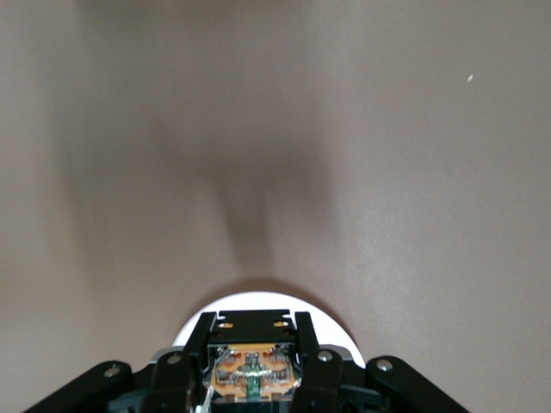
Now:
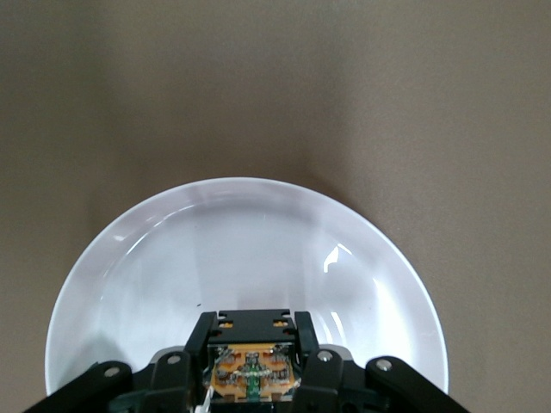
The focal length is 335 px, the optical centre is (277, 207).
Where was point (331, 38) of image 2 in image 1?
[287, 208]
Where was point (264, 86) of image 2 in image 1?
[256, 237]
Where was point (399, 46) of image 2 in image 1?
[324, 208]
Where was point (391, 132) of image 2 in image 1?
[326, 254]
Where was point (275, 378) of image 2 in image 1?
moved
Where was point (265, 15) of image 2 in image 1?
[252, 200]
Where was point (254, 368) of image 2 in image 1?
moved
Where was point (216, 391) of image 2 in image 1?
moved
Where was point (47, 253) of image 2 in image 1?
[154, 335]
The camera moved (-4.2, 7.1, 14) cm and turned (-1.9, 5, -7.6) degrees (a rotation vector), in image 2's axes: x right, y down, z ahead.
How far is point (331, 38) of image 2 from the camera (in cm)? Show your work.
Match in image 1: (287, 208)
Lens distortion: small
Corrected for the turn = (287, 208) rotated by (1.9, -5, 7.6) degrees = (258, 196)
Parallax in y = 196 − 38 = 158 px
Pixels from centre = 196 − 207 = -11 px
Depth = (focal length × move down − pixels from centre × move ahead) ÷ parallax = (335 × 7.1 − (-11) × 14) ÷ 158 = (2378.5 − (-154)) ÷ 158 = 2532.5 ÷ 158 = 16.0 cm
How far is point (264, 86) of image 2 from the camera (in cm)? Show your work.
Match in image 1: (256, 237)
Lens distortion: small
Corrected for the turn = (256, 237) rotated by (1.9, -5, 7.6) degrees = (223, 221)
Parallax in y = 221 − 86 = 135 px
Pixels from centre = 221 − 207 = 14 px
Depth = (focal length × move down − pixels from centre × move ahead) ÷ parallax = (335 × 7.1 − 14 × 14) ÷ 135 = (2378.5 − 196) ÷ 135 = 2182.5 ÷ 135 = 16.2 cm
